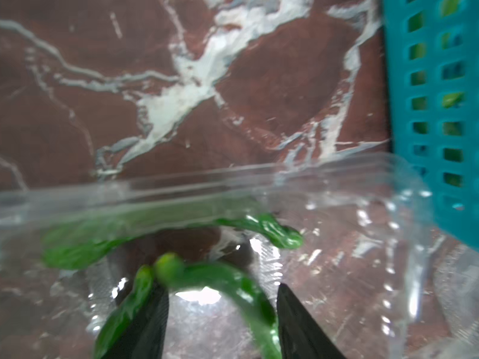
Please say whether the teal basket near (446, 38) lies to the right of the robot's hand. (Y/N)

Y

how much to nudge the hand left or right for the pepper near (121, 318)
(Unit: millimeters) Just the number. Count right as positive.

-44

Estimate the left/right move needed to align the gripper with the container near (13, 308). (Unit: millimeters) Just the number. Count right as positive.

-90

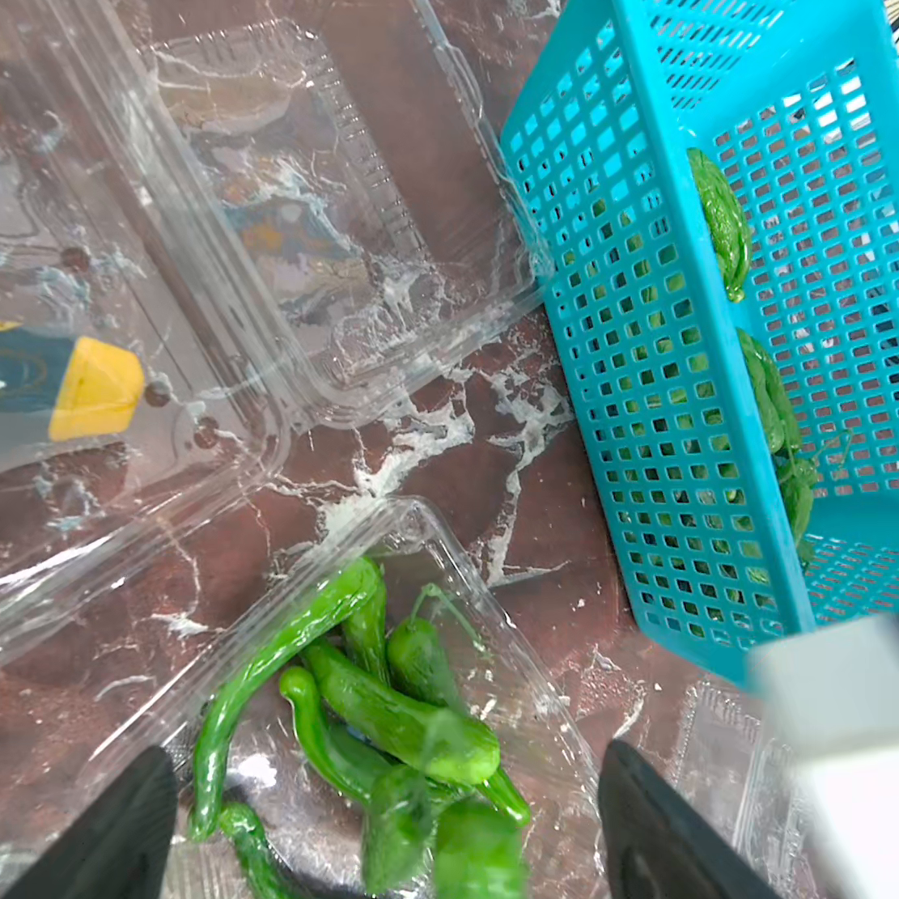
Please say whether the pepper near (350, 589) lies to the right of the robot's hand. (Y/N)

N

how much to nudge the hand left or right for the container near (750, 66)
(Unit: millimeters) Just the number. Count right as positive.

230

